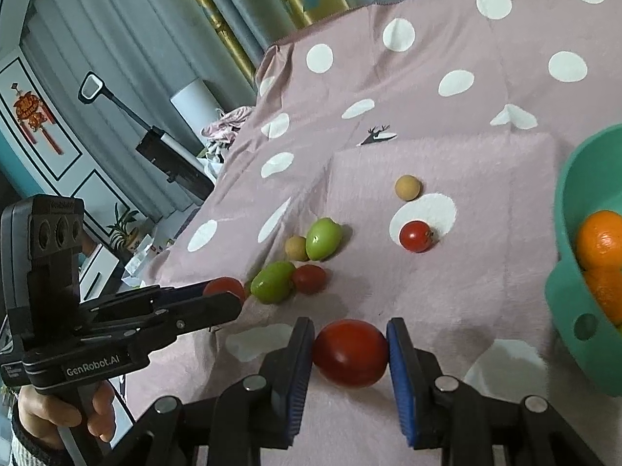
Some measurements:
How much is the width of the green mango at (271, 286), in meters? 0.049 m
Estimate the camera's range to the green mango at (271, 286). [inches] 11.1 in
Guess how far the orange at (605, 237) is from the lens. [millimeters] 141 mm
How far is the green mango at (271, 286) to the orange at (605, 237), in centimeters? 28.0 cm
